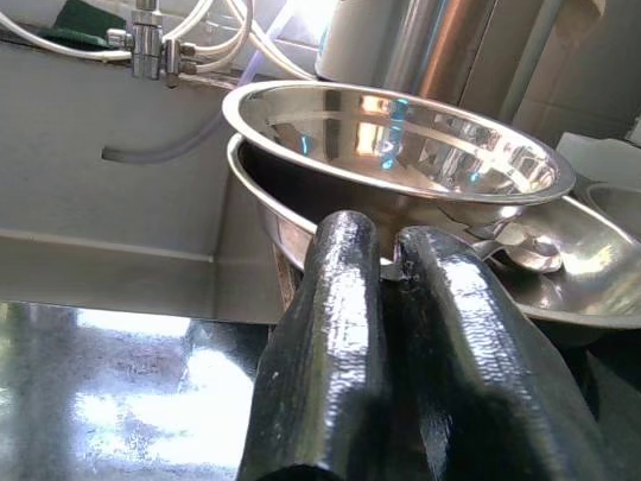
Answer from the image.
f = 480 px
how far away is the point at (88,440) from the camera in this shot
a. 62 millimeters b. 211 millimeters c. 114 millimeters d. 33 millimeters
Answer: c. 114 millimeters
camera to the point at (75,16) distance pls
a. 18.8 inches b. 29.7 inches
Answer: a. 18.8 inches
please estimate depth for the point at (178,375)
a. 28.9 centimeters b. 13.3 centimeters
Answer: b. 13.3 centimeters
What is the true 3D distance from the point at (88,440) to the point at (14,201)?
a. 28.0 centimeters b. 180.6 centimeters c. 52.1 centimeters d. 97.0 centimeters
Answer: c. 52.1 centimeters
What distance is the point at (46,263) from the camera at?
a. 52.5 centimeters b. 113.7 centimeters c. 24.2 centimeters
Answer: a. 52.5 centimeters
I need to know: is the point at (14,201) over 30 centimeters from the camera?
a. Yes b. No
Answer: a. Yes
